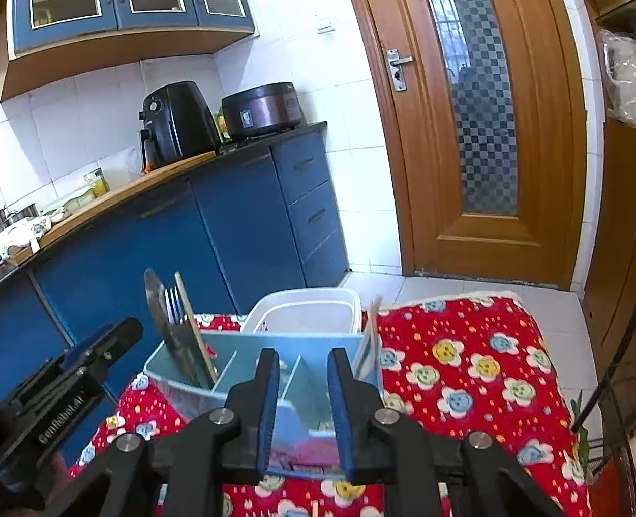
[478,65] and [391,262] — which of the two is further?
[391,262]

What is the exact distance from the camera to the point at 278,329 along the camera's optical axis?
0.396 m

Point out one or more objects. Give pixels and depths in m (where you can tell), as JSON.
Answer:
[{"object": "blue divided caddy", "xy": [249, 373]}, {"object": "red flowered cloth", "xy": [478, 383], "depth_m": 0.293}]

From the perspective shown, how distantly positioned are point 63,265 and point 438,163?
4.283 feet

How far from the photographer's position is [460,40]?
88.6 centimetres

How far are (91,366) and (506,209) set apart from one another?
4.586ft

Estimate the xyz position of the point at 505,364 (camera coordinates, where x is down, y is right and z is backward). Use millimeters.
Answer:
(118, 219, -300)

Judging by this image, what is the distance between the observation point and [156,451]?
0.063 metres

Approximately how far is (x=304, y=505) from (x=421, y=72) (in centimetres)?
132.3

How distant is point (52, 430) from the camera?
8.8 cm

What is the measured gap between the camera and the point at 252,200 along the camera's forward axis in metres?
0.982

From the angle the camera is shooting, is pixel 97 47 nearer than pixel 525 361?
No

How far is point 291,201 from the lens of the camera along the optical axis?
46.15 inches

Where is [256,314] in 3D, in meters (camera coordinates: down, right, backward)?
(0.069, -0.076, -0.379)

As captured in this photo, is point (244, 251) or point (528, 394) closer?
point (528, 394)

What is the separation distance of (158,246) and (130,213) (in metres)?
0.111

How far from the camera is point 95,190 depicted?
0.863 metres

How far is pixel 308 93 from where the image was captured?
1.281 meters
